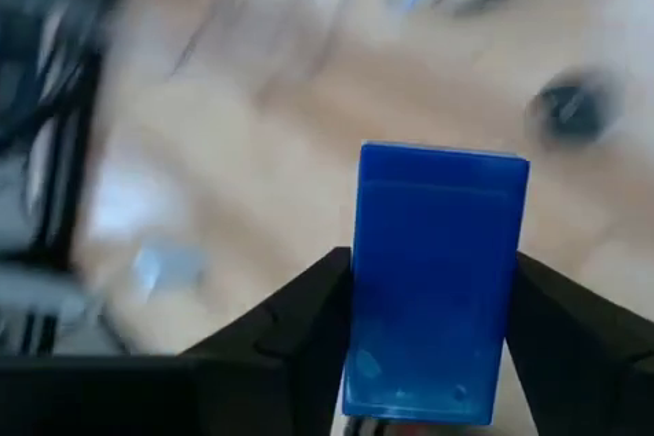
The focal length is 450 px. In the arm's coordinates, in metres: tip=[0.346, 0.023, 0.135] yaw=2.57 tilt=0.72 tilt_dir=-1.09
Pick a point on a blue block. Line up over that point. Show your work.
Blue block: pixel (440, 211)
Going straight down, the gripper lands at: (427, 266)
Offset right in the picture: about 0.011 m
Offset up in the picture: about 0.014 m
Picture right, in the arm's axes = (cos(yaw), sin(yaw)) = (cos(2.57), sin(2.57)) = (-0.841, 0.541)
Picture up, in the arm's axes = (-sin(yaw), cos(yaw)) = (-0.541, -0.841)
Move = offset right * picture right + offset up * picture up = 0.011 * (-0.841, 0.541) + 0.014 * (-0.541, -0.841) = (-0.017, -0.006) m
Goal = tip + move = (0.346, 0.023) + (-0.017, -0.006) = (0.329, 0.017) m
Length of the move = sqrt((-0.017)^2 + (-0.006)^2) = 0.018 m
Lined up to begin with (within 0.02 m)? 0.018 < 0.02, so yes
